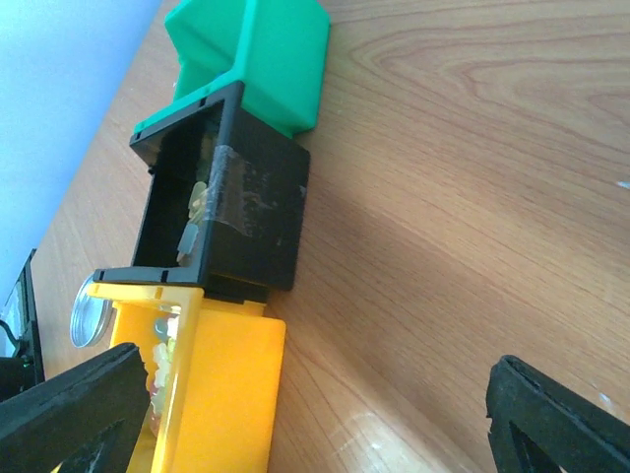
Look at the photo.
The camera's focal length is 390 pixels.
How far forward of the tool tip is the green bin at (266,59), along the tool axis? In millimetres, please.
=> 200 mm
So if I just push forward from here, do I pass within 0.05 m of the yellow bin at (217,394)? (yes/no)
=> No
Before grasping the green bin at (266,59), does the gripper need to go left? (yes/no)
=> Yes
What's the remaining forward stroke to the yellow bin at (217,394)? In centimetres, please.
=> 7.5 cm
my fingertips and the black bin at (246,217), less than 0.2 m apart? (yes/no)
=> Yes
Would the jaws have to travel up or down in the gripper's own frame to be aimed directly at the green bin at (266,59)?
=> Up
